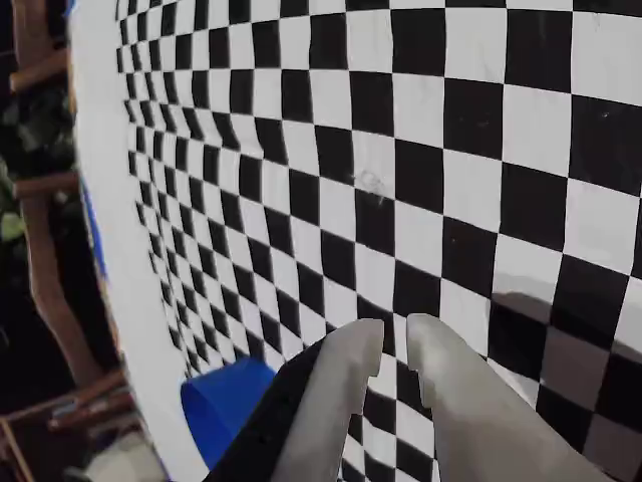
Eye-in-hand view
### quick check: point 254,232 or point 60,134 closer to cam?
Point 254,232 is the nearer one.

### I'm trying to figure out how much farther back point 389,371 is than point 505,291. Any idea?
It's 0.052 m deeper.

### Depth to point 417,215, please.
It's about 0.169 m away.

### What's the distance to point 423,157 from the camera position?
It's 0.161 m away.

